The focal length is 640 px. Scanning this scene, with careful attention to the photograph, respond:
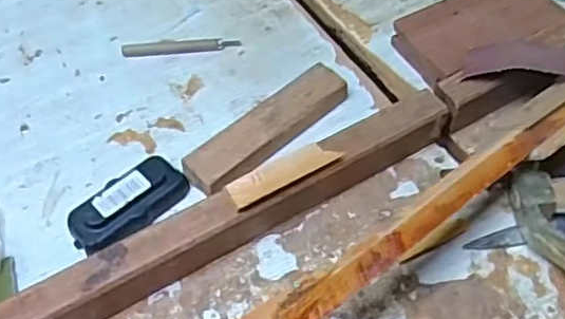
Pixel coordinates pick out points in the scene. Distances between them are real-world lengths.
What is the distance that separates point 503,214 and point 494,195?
22 mm

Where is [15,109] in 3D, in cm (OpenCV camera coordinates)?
(-27.8, -5.2, 65.8)

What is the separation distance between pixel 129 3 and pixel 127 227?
32.1 centimetres

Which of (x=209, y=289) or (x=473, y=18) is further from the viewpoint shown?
(x=473, y=18)

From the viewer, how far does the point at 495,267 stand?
21.55 inches

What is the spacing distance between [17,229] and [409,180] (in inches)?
14.16

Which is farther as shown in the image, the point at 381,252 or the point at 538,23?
the point at 538,23

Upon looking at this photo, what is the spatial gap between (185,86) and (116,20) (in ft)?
0.449

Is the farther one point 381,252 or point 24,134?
point 24,134

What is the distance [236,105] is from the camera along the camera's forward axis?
66.3 centimetres

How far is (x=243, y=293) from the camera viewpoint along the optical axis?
533 mm

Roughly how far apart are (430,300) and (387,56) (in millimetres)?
285

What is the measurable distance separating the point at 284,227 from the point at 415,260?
11.6 cm

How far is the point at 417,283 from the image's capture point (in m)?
0.539

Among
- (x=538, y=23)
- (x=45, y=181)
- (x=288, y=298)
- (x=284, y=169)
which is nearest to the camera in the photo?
(x=288, y=298)

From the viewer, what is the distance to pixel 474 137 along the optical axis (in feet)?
2.042

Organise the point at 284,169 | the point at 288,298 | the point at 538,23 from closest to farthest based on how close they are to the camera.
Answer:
the point at 288,298
the point at 284,169
the point at 538,23

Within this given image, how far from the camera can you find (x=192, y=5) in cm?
75.5

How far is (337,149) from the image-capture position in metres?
0.573

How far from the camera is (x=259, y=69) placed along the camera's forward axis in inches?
27.21

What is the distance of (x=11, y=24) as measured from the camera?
73.0 centimetres

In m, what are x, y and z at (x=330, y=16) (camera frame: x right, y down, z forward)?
(0.055, -0.166, 0.745)

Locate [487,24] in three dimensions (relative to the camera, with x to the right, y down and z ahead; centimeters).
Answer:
(21.5, -14.1, 67.8)
